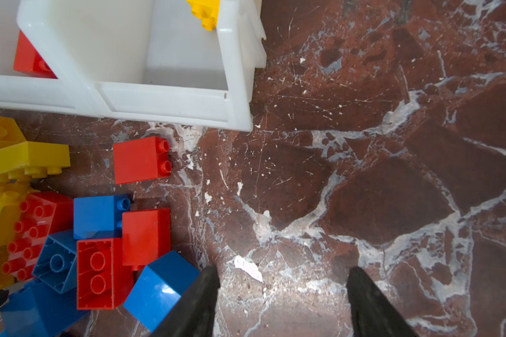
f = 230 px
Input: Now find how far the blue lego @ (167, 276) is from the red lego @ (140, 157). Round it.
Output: 9cm.
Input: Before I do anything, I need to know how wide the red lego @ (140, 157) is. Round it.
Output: 4cm.
